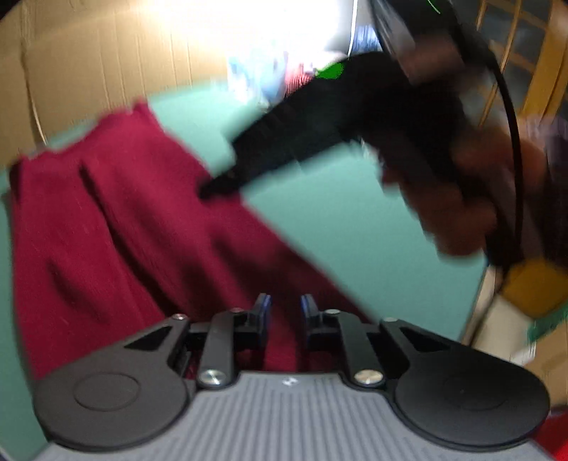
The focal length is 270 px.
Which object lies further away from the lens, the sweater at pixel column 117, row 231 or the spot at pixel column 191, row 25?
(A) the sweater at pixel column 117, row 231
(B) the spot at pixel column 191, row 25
B
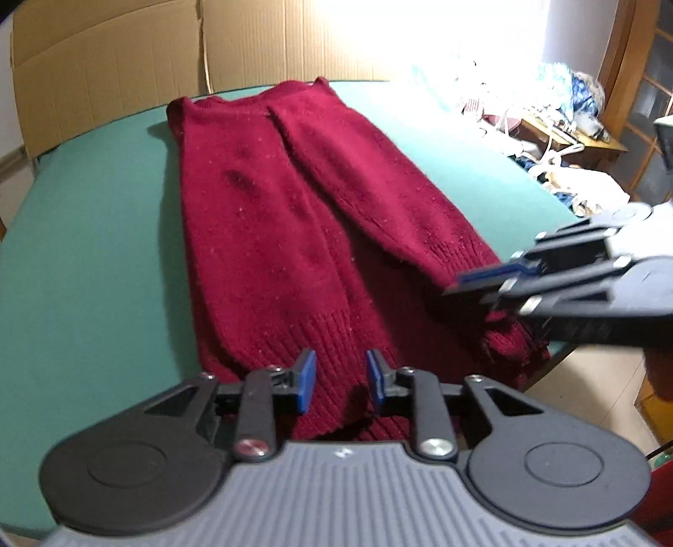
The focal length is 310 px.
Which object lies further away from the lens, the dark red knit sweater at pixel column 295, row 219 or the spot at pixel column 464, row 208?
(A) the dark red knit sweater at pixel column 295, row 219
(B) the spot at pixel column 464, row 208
B
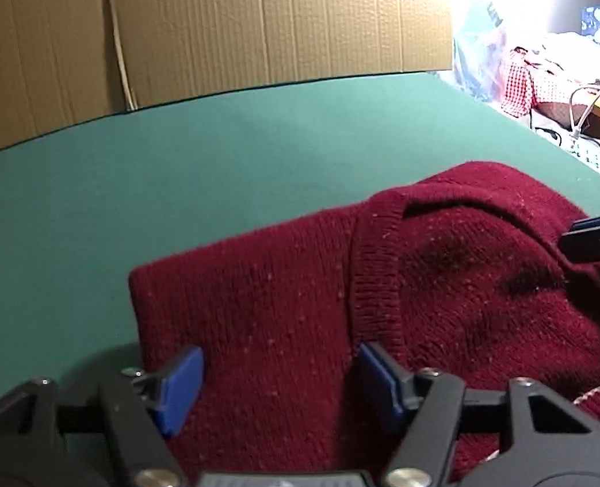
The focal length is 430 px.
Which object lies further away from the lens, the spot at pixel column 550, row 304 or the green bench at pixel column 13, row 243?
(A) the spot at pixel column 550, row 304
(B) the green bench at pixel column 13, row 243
B
